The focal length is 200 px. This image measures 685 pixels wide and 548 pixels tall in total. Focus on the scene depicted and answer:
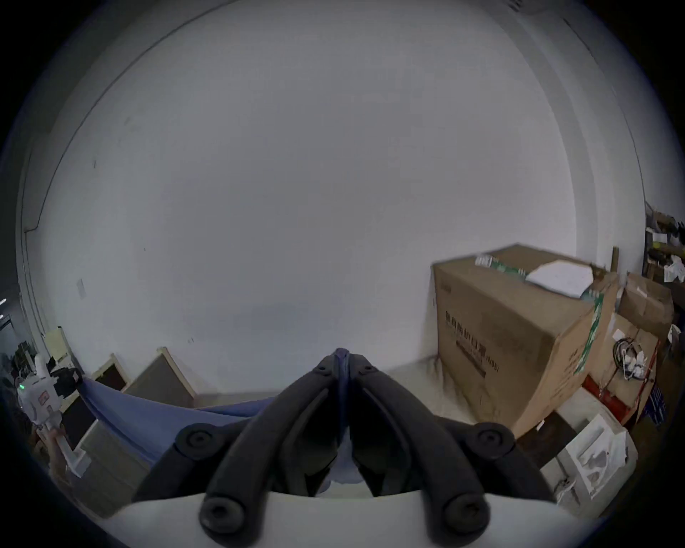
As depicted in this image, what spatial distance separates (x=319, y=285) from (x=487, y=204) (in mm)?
826

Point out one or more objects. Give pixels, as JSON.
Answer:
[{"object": "fabric", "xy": [340, 365]}]

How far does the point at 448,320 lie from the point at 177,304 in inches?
49.71

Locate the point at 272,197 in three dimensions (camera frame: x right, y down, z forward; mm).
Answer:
(-262, -290, 698)

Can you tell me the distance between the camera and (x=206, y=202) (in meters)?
0.69

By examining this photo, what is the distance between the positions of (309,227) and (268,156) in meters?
0.32

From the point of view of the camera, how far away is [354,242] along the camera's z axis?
0.76m

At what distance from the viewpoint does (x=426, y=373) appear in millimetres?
834

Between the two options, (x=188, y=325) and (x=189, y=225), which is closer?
(x=189, y=225)

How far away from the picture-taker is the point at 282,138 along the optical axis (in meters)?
0.64

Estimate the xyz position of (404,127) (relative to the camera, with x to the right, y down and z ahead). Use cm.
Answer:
(24.0, -56.9, 63.1)

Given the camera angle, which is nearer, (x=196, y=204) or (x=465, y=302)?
(x=465, y=302)

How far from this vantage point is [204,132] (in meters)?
0.59

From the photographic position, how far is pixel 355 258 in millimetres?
776

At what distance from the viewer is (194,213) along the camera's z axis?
2.272 feet

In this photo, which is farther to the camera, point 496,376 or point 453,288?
point 453,288

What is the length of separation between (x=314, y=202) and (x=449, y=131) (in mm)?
644

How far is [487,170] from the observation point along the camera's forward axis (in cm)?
67.2
